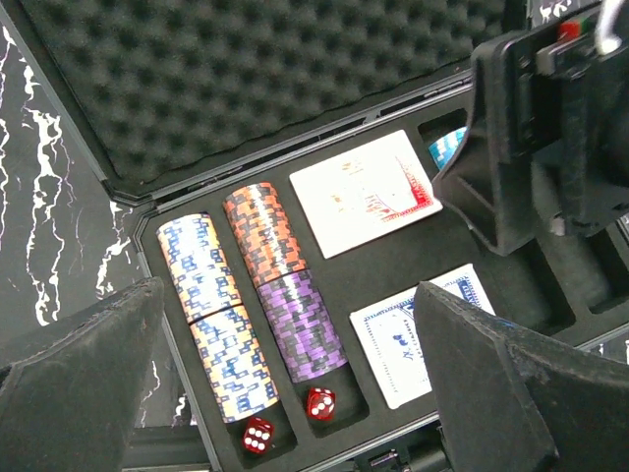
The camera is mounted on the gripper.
Of pixel (144, 302) and pixel (269, 53), which sits deeper in the scene?
=> pixel (269, 53)
how far away is pixel (450, 89) from the camera in this shot
(in cm) Just the number.
=> 32.8
Is the distance from the camera to pixel (293, 343) smaller than the distance from the camera to pixel (601, 291)? (Y/N)
=> Y
Pixel (194, 80) is how far from the camera? (in cm) Just the number.
=> 29.0
